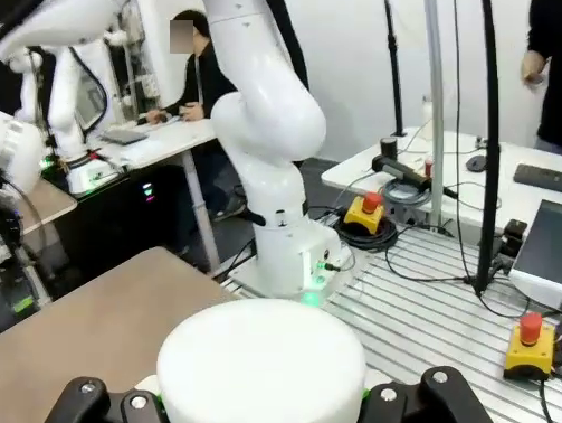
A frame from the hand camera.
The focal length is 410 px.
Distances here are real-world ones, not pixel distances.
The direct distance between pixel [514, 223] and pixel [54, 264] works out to 2537 mm.
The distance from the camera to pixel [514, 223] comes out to 822 mm.
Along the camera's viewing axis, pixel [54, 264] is 2336 mm out.
